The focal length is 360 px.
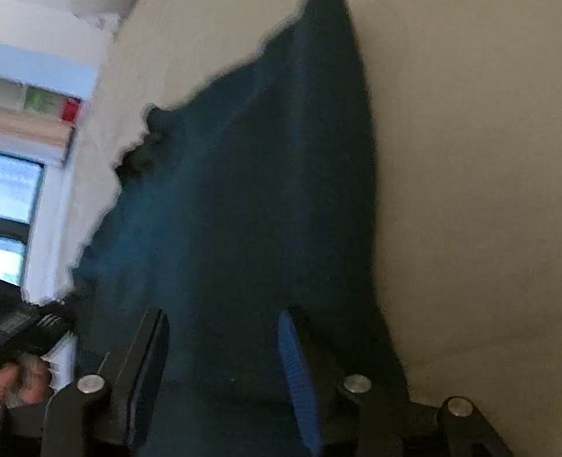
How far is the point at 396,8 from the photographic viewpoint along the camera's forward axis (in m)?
0.12

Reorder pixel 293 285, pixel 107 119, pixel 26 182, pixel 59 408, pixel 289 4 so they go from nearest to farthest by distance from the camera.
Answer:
1. pixel 59 408
2. pixel 293 285
3. pixel 289 4
4. pixel 107 119
5. pixel 26 182

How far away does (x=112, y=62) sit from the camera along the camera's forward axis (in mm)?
829

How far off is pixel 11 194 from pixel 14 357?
7.439 feet

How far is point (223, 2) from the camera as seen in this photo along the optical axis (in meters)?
0.27

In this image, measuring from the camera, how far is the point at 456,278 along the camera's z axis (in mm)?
86

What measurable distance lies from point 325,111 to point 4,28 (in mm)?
2181

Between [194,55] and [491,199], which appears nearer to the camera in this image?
[491,199]

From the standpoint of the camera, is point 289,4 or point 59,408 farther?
point 289,4

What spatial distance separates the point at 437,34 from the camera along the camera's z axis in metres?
0.10

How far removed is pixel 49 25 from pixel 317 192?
220.3 centimetres

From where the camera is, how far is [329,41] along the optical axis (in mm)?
127

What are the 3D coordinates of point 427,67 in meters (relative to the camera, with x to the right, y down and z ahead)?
(0.050, -0.052, 0.104)

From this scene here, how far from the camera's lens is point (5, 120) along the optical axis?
1.75m

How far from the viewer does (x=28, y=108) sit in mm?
1864

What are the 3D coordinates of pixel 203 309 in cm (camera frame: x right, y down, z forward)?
(-3.5, 3.7, 15.9)

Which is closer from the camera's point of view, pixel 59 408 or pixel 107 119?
pixel 59 408

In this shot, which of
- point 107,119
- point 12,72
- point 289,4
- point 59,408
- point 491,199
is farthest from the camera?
point 12,72

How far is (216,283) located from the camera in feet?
0.52

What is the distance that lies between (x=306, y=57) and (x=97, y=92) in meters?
1.06

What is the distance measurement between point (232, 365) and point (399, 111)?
0.389 feet

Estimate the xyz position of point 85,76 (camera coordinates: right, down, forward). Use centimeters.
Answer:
(-108.1, -87.9, 169.4)
